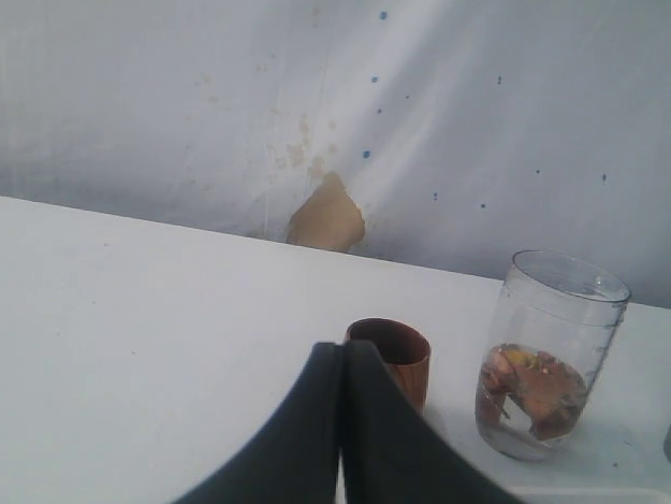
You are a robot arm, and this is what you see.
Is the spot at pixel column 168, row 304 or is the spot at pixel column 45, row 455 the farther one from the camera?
the spot at pixel column 168, row 304
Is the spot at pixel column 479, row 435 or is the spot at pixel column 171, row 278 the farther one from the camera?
the spot at pixel column 171, row 278
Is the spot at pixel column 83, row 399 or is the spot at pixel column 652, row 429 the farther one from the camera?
the spot at pixel column 652, row 429
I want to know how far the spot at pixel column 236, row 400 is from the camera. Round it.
~43 cm
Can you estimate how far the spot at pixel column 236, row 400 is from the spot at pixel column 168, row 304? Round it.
~16 cm
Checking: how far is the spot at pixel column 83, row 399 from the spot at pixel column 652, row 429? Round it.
~49 cm
